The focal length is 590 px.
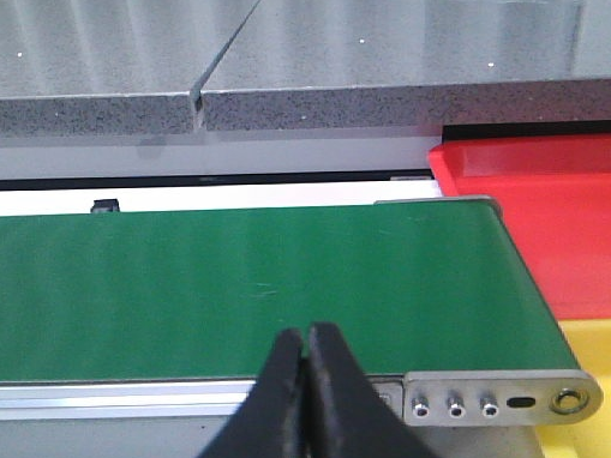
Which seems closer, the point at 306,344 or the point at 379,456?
the point at 379,456

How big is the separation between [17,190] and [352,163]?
33.1 cm

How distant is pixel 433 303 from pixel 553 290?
0.517 feet

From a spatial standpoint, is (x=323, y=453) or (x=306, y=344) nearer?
(x=323, y=453)

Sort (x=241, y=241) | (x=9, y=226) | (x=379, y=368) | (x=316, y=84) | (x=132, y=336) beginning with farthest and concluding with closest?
(x=316, y=84) > (x=9, y=226) > (x=241, y=241) > (x=132, y=336) > (x=379, y=368)

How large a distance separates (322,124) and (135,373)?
320mm

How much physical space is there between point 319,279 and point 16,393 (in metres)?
0.150

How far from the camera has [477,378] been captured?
0.247 metres

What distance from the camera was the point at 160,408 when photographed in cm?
26.0

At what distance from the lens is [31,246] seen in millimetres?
354

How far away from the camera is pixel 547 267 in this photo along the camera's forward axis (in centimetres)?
43.1

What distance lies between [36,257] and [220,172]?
0.252m

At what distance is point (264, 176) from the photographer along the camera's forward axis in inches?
22.68

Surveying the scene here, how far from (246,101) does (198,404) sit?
1.049 feet

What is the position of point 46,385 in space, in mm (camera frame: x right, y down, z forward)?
(-112, 68, 259)

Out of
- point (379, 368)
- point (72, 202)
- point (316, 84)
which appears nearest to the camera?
point (379, 368)

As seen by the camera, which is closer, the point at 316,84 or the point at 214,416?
the point at 214,416

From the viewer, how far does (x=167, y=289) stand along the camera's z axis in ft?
1.023

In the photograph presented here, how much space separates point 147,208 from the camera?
0.538 meters

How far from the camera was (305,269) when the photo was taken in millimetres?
321

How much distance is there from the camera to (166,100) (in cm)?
51.4

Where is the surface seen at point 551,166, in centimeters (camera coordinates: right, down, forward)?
(22.5, -5.8, 54.3)

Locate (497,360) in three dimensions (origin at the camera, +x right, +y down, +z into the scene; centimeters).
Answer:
(8.2, 5.6, 25.7)
